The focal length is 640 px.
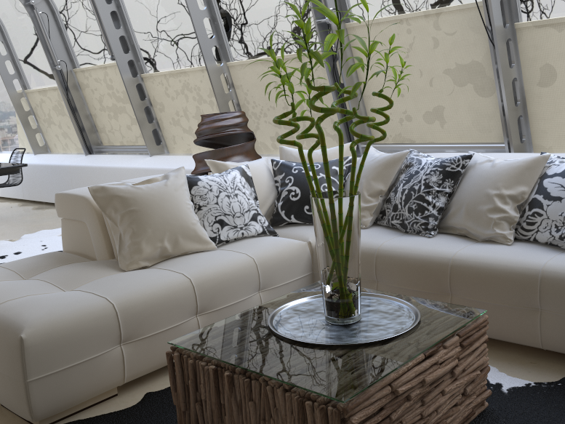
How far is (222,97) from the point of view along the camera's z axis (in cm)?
676

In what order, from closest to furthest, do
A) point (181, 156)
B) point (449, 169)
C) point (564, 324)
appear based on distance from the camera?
point (564, 324), point (449, 169), point (181, 156)

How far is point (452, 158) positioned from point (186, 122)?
14.6 feet

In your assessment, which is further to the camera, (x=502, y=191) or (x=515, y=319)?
(x=502, y=191)

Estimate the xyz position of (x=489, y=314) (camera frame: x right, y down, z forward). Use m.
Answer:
(1.02, 0.51, 3.22)

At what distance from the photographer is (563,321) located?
298 cm

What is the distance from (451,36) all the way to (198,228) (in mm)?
2642

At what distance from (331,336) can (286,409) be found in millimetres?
420

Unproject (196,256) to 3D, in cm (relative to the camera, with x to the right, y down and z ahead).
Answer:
(-48, 25, 364)

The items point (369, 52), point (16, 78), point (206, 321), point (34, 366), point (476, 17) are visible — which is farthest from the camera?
point (16, 78)

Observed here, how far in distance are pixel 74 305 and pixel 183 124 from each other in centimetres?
499

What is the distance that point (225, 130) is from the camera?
18.9ft

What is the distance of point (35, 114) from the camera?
9.96 metres

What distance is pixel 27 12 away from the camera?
8872 mm

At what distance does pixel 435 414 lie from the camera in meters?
2.35

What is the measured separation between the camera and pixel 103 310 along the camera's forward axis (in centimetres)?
293

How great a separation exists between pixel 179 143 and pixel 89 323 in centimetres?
523

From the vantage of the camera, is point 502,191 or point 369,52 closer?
point 369,52

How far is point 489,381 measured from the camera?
9.62ft

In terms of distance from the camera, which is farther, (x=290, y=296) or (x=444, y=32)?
(x=444, y=32)

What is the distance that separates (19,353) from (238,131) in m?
3.46

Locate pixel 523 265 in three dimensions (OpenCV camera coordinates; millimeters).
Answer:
(1152, 253, 3110)

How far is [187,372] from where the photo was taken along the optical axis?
2491 mm
